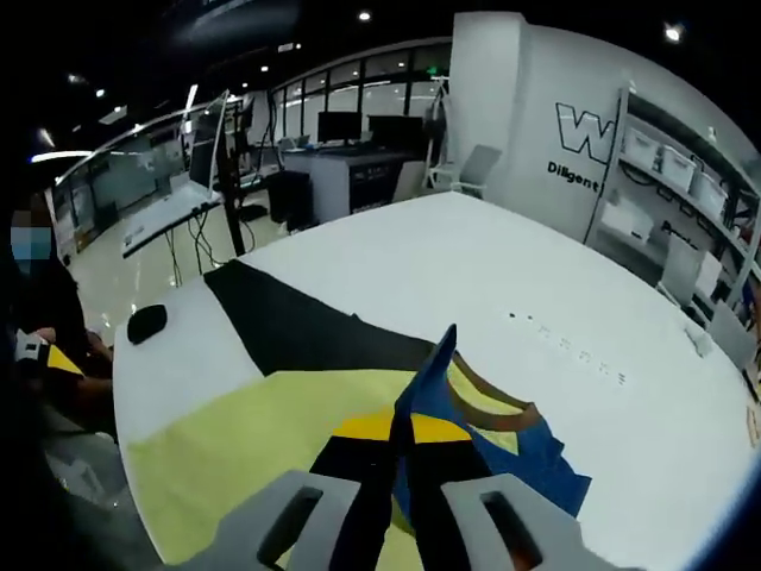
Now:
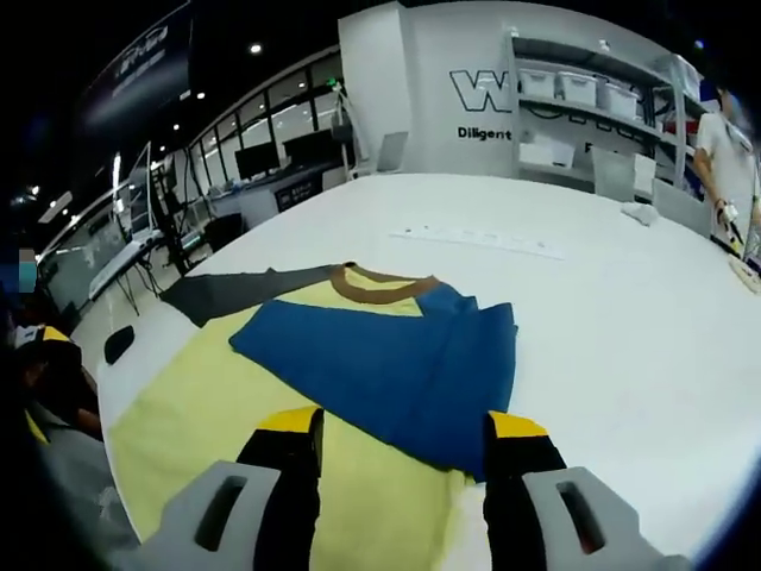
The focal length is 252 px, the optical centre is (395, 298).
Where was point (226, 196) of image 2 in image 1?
[298, 153]
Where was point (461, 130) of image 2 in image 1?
[552, 165]
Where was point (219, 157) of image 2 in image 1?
[300, 110]
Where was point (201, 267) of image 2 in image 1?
[261, 254]
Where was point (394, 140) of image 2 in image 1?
[484, 154]
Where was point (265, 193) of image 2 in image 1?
[340, 163]
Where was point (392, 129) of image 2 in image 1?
[486, 141]
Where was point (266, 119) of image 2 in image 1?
[357, 87]
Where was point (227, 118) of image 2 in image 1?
[318, 74]
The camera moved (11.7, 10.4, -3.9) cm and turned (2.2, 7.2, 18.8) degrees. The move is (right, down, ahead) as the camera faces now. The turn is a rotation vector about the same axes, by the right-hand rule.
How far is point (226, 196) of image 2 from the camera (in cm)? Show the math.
Same point in image 1: (298, 153)
Lens distortion: too large to triangulate
Depth by eye ≈ 198.0 cm
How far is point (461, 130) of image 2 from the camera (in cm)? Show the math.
Same point in image 1: (552, 165)
Lens distortion: too large to triangulate
Depth by eye ≈ 200.5 cm
